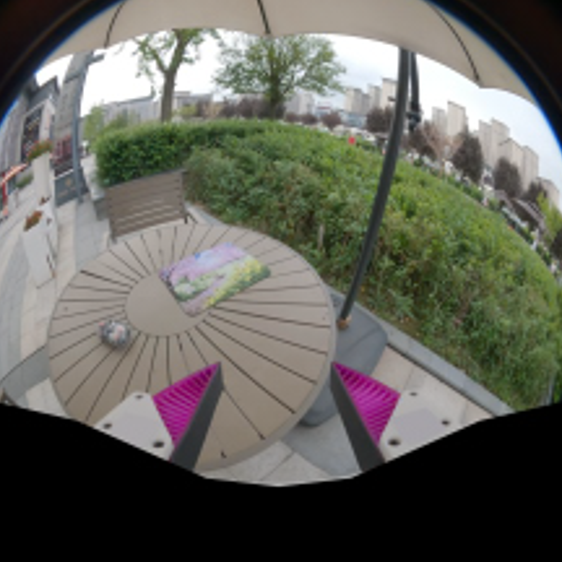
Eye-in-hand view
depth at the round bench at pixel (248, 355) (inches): 17.3
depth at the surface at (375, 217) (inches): 34.4
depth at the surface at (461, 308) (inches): 47.7
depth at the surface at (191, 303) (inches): 20.7
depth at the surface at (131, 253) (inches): 25.8
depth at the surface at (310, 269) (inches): 27.2
